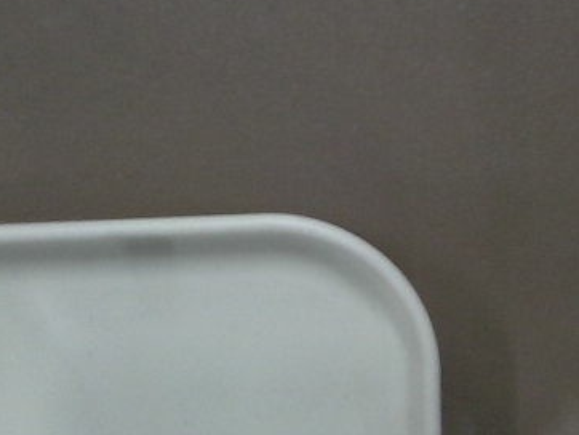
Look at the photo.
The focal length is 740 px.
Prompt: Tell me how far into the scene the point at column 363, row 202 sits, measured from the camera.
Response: 16.2 cm

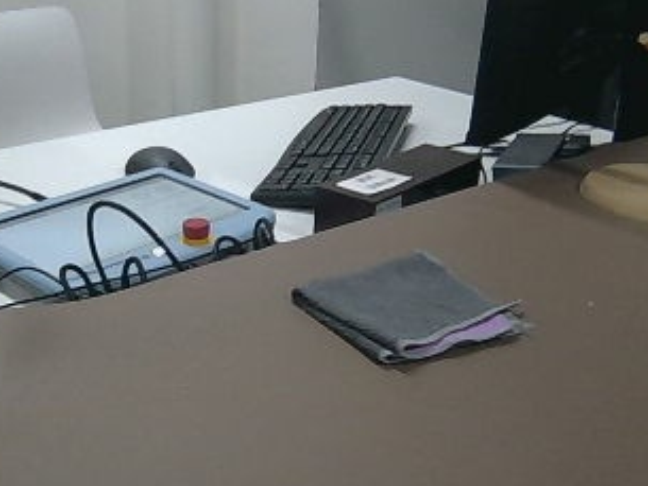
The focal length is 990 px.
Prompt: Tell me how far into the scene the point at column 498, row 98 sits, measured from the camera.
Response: 102.0 cm

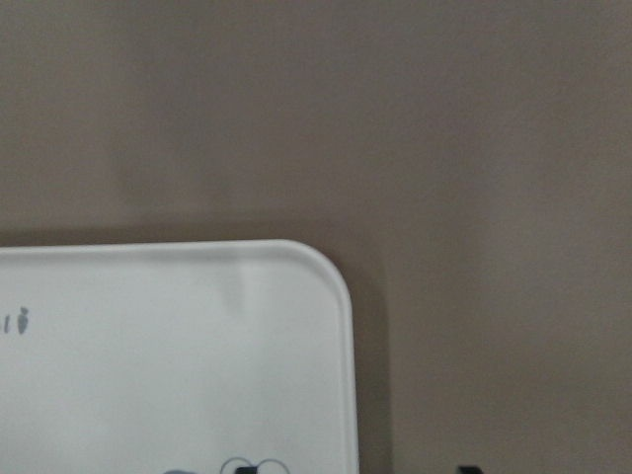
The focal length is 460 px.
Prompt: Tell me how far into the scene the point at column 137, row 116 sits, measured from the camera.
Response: 23.6 cm

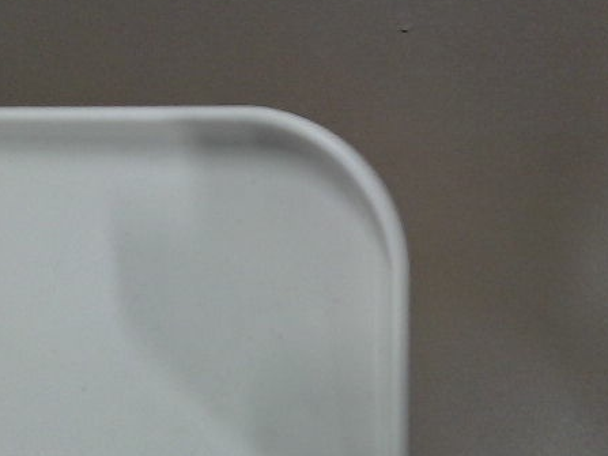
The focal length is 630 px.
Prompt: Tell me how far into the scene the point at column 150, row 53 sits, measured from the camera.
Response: 26.9 cm

